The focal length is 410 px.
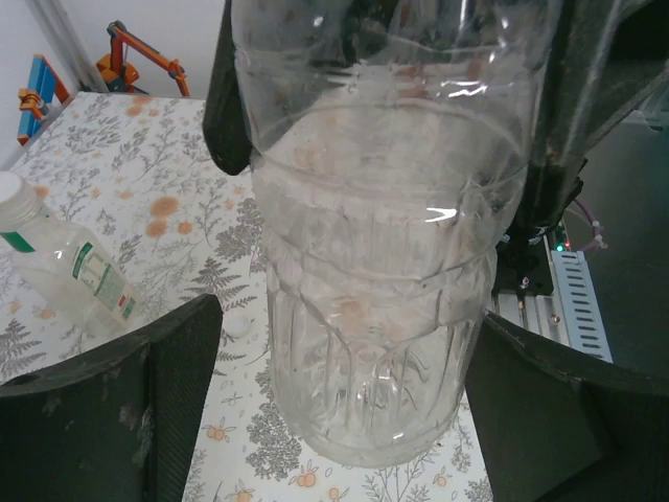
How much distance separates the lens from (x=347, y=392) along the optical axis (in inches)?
4.02

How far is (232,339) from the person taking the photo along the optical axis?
0.451 m

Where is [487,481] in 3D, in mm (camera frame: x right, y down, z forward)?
(140, 205, 362)

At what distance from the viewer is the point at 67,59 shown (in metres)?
0.759

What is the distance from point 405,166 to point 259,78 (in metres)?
0.033

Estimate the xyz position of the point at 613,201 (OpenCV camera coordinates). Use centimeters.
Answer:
(38.9, -6.9, 55.7)

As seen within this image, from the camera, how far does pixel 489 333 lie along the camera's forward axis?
10.9cm

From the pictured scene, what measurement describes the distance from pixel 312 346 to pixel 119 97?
80.6 centimetres

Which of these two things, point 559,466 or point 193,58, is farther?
point 193,58

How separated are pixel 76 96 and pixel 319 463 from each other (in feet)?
2.501

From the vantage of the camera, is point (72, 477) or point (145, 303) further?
point (145, 303)

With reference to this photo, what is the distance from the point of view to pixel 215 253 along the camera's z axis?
20.55 inches

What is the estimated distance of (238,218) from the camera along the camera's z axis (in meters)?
0.557

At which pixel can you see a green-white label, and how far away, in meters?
(77,267), 0.372 meters

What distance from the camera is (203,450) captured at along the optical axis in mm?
383

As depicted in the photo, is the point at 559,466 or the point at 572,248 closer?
the point at 559,466

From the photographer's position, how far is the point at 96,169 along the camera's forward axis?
24.58 inches

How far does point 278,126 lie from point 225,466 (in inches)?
14.91
